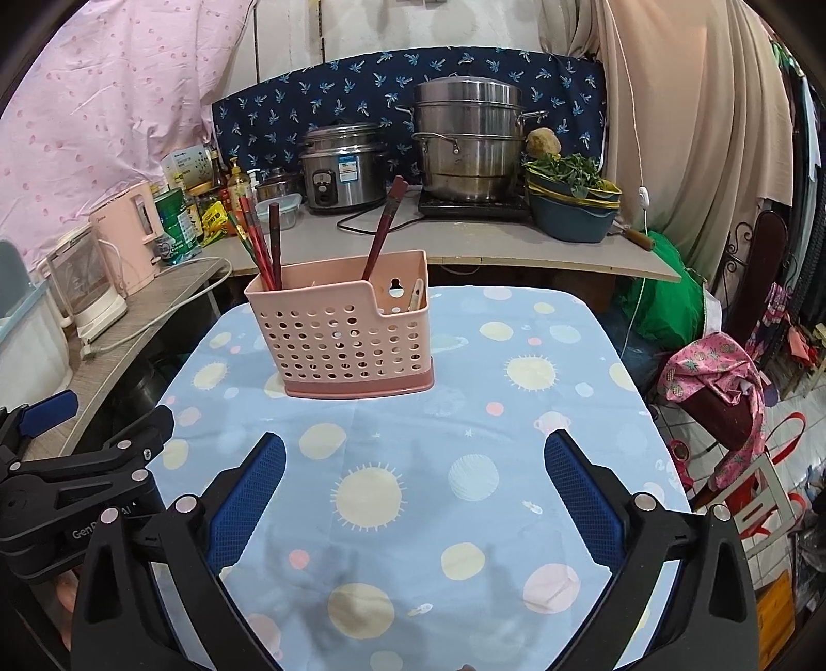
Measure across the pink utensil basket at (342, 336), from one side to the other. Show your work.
Real size ≈ 16.0 cm
Edge pixels: (334, 259), (348, 398)
Size in pixels = √((348 − 334)² + (398 − 259)²) = 140 px
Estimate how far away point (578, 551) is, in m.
0.204
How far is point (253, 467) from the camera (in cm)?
8.5
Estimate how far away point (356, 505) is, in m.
0.262
